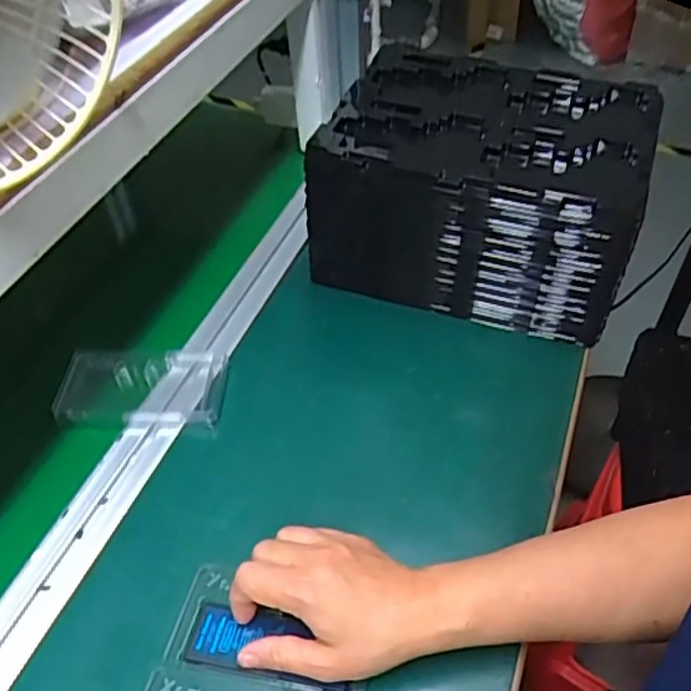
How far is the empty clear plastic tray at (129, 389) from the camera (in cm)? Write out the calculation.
Endpoints: (57, 390), (225, 392)
Physical size ≈ 13.8 cm
Apparent size = √((225 − 57)² + (392 − 390)²) = 168 px
Focal length ≈ 710 px
Distance = focal length × physical size / apparent size = 710 × 13.8 / 168 = 58.3 cm
